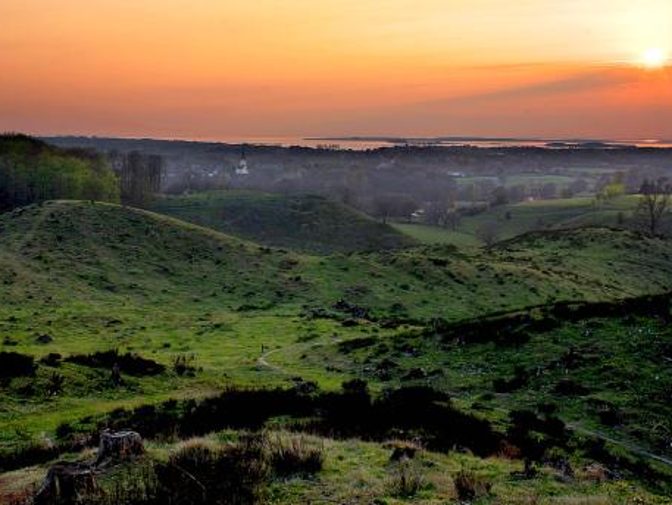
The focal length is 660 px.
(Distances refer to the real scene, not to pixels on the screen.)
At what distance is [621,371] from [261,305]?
133ft

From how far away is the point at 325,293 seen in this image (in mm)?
69184

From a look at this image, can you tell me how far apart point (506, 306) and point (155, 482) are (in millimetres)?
57144

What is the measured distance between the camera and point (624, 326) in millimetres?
34176

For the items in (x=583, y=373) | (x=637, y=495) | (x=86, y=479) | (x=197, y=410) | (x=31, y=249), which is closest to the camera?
(x=86, y=479)

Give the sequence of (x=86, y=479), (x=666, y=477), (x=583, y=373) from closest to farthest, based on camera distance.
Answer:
(x=86, y=479)
(x=666, y=477)
(x=583, y=373)

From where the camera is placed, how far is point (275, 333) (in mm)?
50733

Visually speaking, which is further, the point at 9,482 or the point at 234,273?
the point at 234,273

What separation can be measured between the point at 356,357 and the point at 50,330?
2412 cm

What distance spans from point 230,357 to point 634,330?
23.8 m

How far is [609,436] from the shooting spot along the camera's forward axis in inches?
930

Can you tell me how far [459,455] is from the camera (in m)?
18.9

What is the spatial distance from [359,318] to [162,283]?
23.4 meters

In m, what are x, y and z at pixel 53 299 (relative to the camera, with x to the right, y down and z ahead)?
(-25.32, 4.23, 58.69)

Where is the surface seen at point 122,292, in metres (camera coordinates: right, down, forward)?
(-21.12, 3.94, 64.87)

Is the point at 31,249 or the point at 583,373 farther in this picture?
the point at 31,249

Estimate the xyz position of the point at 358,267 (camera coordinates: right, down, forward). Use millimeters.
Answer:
(2642, 1775, 78634)

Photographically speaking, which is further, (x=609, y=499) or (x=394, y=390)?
(x=394, y=390)

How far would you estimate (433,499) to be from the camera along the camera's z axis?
46.5 ft

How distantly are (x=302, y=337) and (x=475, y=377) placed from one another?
18750 mm

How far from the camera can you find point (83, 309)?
5639 cm

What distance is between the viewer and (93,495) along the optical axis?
13623 millimetres

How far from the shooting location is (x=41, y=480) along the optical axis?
1544cm
